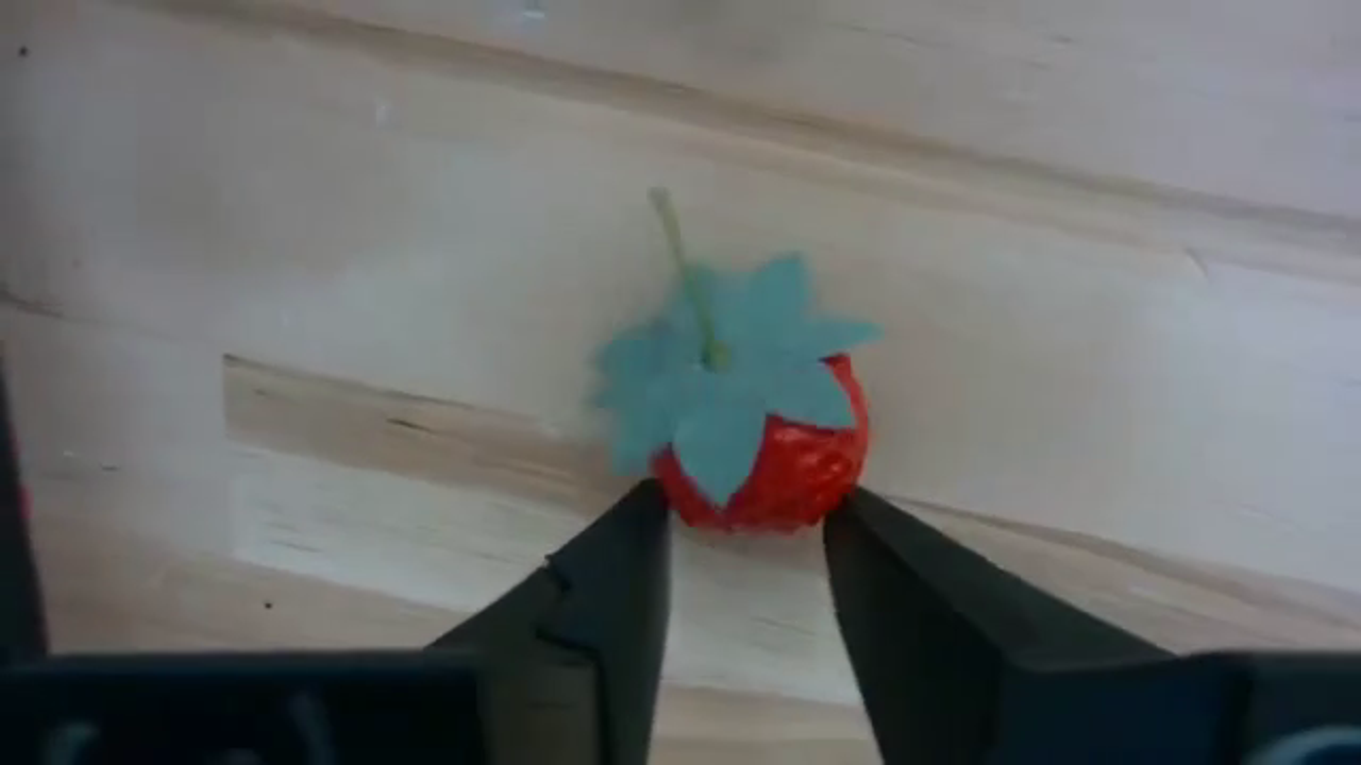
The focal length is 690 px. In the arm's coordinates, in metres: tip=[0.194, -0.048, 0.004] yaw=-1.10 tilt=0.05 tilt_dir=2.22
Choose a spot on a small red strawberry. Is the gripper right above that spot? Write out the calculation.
Small red strawberry: at (764, 451)
Going straight down, the gripper lands at: (750, 509)
Gap right in the picture: about 0.001 m
Gap up in the picture: about 0.014 m
Picture right, in the arm's axes = (cos(yaw), sin(yaw)) = (cos(-1.10), sin(-1.10)) = (0.454, -0.891)
Picture up, in the arm's axes = (-sin(yaw), cos(yaw)) = (0.891, 0.454)
Move = gap right * picture right + gap up * picture up = 0.001 * (0.454, -0.891) + 0.014 * (0.891, 0.454) = (0.013, 0.005) m
Goal = tip + move = (0.194, -0.048) + (0.013, 0.005) = (0.207, -0.043) m
Length of the move = sqrt(0.013^2 + 0.005^2) = 0.014 m
Lined up (within 0.02 m)? 0.014 < 0.02, so yes
